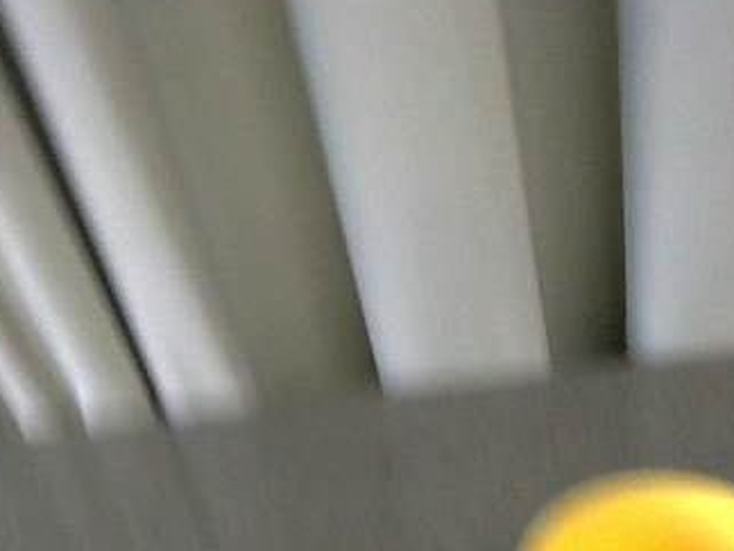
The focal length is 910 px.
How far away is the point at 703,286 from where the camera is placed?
414mm

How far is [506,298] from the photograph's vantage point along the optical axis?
0.42 meters

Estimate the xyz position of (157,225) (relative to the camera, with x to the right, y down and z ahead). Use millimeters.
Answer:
(-93, -22, 402)

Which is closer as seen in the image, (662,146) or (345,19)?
(345,19)

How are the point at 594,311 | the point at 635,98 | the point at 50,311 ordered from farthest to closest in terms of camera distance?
1. the point at 594,311
2. the point at 50,311
3. the point at 635,98

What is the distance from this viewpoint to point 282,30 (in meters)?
0.37

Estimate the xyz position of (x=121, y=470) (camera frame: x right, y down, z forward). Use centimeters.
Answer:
(-12.3, 9.8, 44.1)

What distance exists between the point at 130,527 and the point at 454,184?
21.2 centimetres

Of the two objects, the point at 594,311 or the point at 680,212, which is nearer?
the point at 680,212

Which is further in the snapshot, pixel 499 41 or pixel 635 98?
pixel 635 98

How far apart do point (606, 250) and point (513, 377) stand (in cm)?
7.5

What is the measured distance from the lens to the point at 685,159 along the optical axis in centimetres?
37.8

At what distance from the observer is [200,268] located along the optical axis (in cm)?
42.9

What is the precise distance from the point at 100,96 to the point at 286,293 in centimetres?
13.7

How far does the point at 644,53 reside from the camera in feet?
1.18

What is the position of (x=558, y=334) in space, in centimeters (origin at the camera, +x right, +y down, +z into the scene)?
(9.6, 3.0, 45.8)

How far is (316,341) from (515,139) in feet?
0.50

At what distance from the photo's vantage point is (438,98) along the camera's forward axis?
14.09 inches

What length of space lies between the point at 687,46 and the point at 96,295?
273 mm

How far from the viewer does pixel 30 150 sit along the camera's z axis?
0.38 meters

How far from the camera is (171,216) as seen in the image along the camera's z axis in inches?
16.07

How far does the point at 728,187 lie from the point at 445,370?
0.496 feet

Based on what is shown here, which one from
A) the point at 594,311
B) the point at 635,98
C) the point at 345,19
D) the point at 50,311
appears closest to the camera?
the point at 345,19
